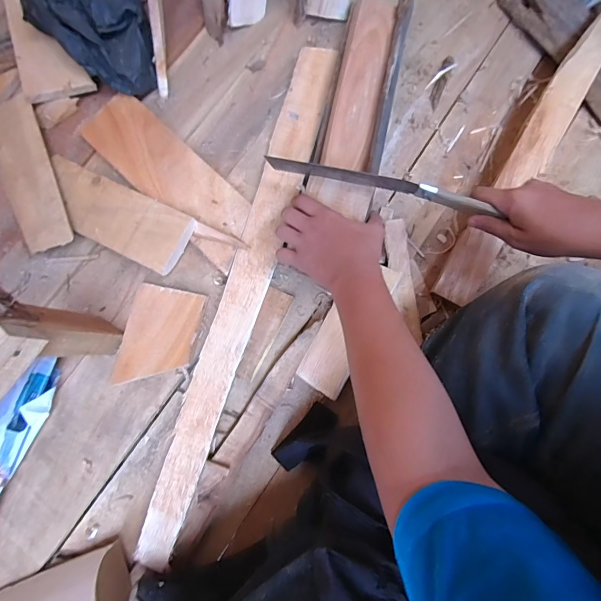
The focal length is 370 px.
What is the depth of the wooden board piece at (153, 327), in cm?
47.5
